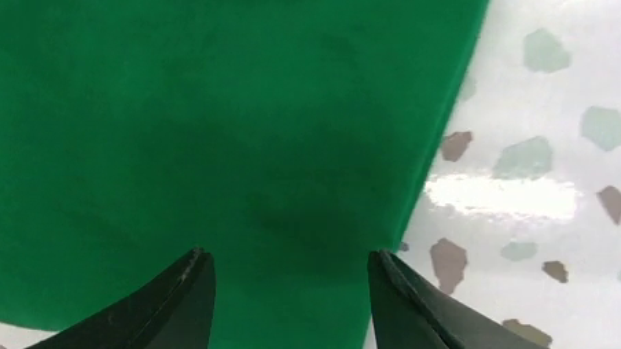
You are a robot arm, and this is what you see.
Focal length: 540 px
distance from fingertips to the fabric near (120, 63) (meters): 0.079
